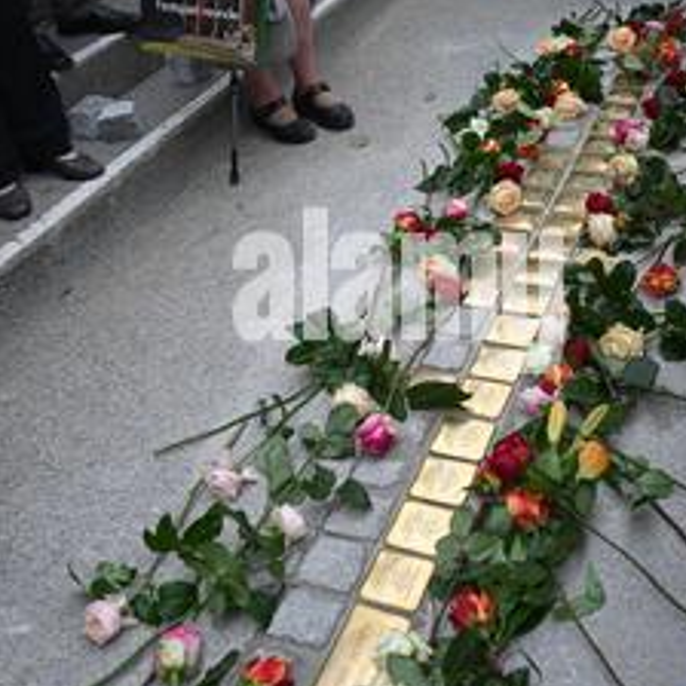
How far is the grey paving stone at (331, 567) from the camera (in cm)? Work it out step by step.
Edges: (303, 557), (361, 572)
True size ≈ 11.6 cm
Size in the image = sqrt((361 - 303)^2 + (572 - 557)^2) = 60 px
Focal length ≈ 1010 px
Distance = focal length * true size / size in the image = 1010 * 11.6 / 60 = 195.3 cm
